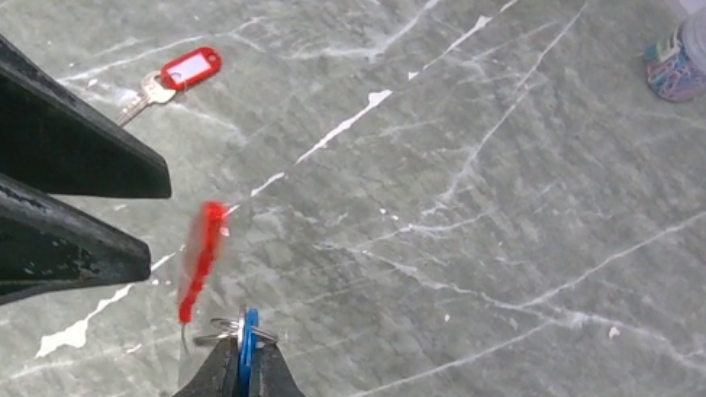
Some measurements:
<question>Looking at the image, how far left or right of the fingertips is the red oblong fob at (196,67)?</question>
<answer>Left: 5.5 centimetres.</answer>
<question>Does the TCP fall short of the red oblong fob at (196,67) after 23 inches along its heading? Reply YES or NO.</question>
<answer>NO.</answer>
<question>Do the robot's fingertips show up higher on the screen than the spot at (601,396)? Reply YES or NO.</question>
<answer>YES.</answer>
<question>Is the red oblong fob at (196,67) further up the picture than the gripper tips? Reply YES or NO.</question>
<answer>YES.</answer>
